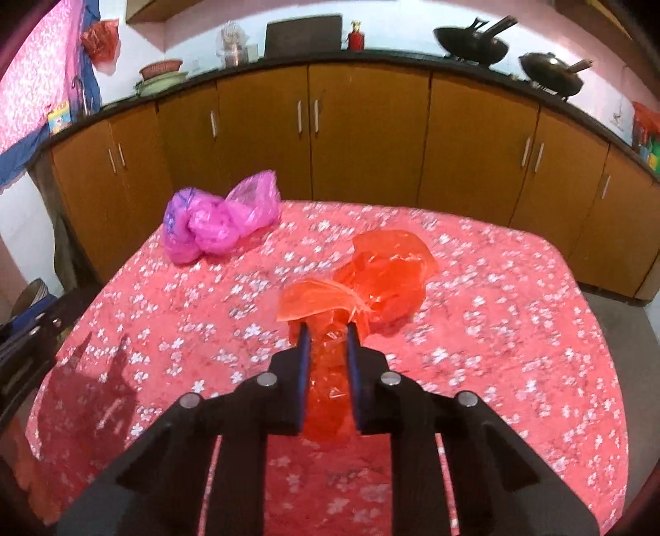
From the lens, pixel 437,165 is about 0.728 meters away.
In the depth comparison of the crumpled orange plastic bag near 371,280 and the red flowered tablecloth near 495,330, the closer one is the crumpled orange plastic bag.
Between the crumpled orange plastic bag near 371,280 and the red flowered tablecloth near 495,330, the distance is 0.123 meters.
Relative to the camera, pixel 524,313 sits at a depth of 0.172 meters.
